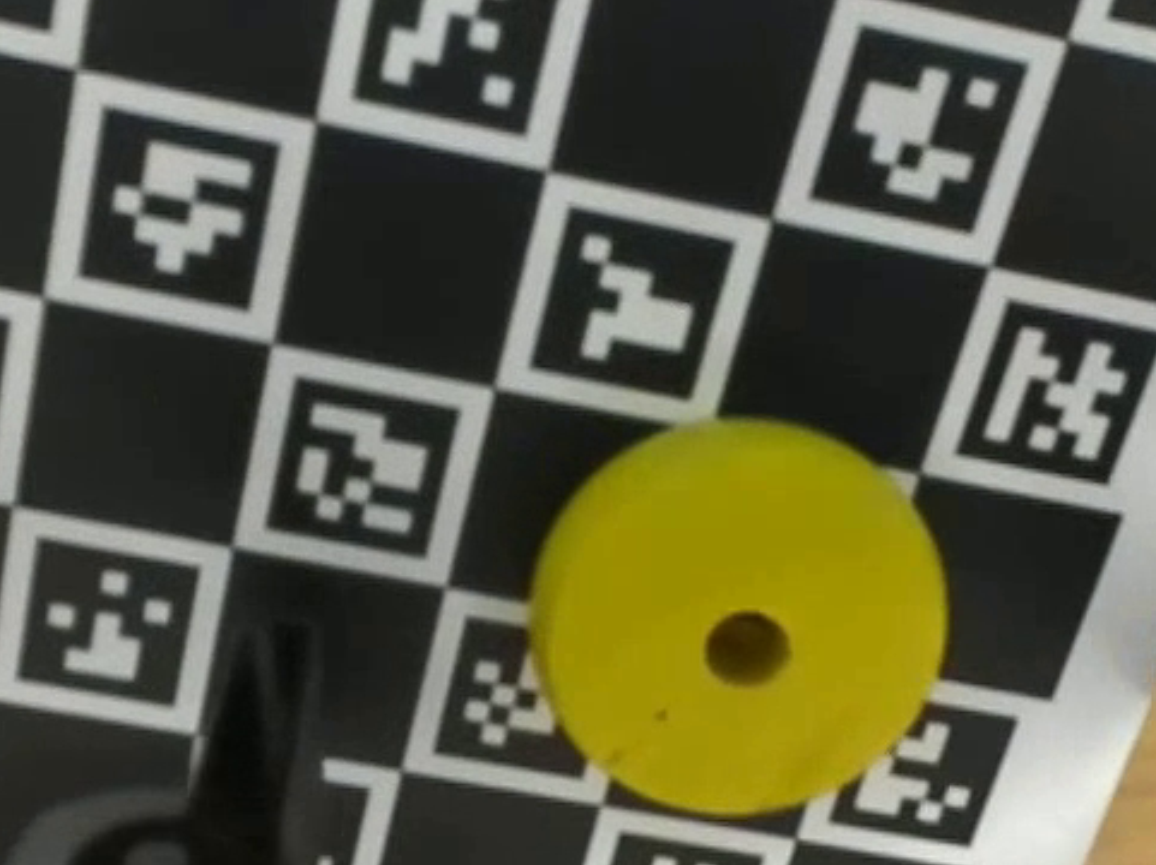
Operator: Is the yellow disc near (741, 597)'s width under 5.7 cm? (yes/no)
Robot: yes
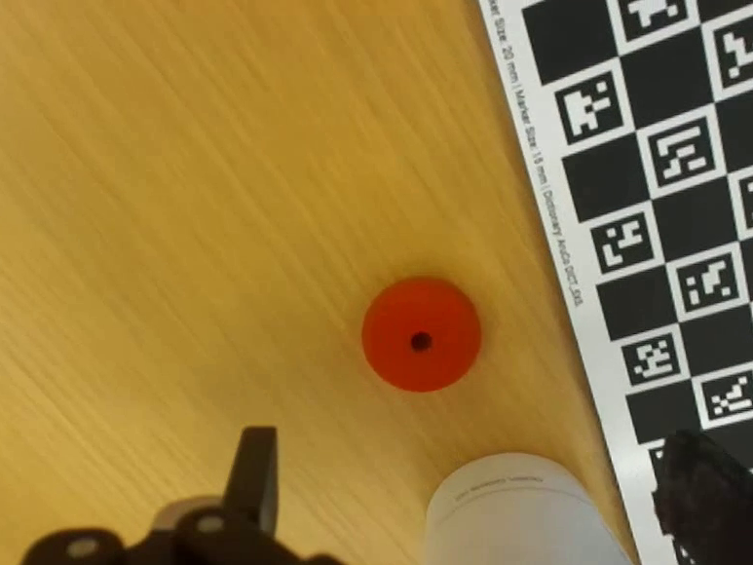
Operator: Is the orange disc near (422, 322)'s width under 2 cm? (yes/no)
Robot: no
